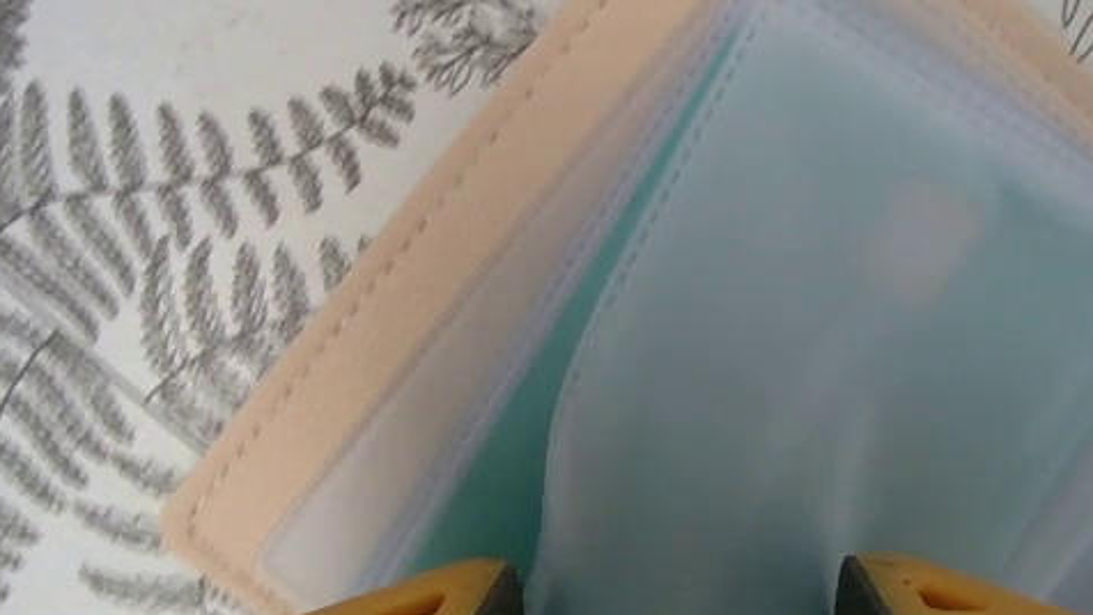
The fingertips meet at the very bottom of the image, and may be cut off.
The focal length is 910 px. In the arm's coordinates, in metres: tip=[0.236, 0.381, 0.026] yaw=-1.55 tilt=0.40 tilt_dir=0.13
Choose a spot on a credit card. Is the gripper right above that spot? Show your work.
Credit card: pixel (474, 494)
Spot straight below the gripper: (683, 576)
Offset right in the image ~ -0.024 m
Offset up in the image ~ 0.007 m
Image right, in the arm's axes = (cos(yaw), sin(yaw)) = (cos(-1.55), sin(-1.55)) = (0.021, -1.000)
Image up, in the arm's axes = (-sin(yaw), cos(yaw)) = (1.000, 0.021)
Move = offset right * image right + offset up * image up = -0.024 * (0.021, -1.000) + 0.007 * (1.000, 0.021) = (0.006, 0.024) m
New position = tip + move = (0.236, 0.381) + (0.006, 0.024) = (0.242, 0.405) m
Length of the move = sqrt(0.006**2 + 0.024**2) = 0.025 m
Lined up (within 0.02 m)? 0.025 >= 0.02, so no
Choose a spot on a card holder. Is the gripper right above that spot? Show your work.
Card holder: pixel (467, 164)
Spot straight below the gripper: (683, 576)
Offset right in the image ~ -0.024 m
Offset up in the image ~ 0.046 m
Image right, in the arm's axes = (cos(yaw), sin(yaw)) = (cos(-1.55), sin(-1.55)) = (0.021, -1.000)
Image up, in the arm's axes = (-sin(yaw), cos(yaw)) = (1.000, 0.021)
Move = offset right * image right + offset up * image up = -0.024 * (0.021, -1.000) + 0.046 * (1.000, 0.021) = (0.045, 0.025) m
New position = tip + move = (0.236, 0.381) + (0.045, 0.025) = (0.281, 0.406) m
Length of the move = sqrt(0.045**2 + 0.025**2) = 0.051 m
Lined up (within 0.02 m)? 0.051 >= 0.02, so no
